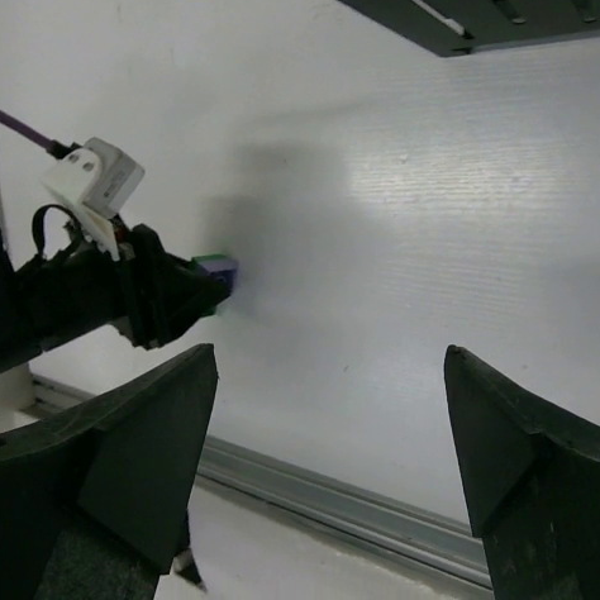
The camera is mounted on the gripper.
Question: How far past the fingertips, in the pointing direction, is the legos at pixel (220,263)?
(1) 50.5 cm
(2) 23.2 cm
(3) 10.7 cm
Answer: 2

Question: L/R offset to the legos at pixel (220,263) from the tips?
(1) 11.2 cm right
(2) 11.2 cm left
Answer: 2

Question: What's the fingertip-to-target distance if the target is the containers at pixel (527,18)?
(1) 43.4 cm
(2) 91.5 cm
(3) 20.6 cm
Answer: 3

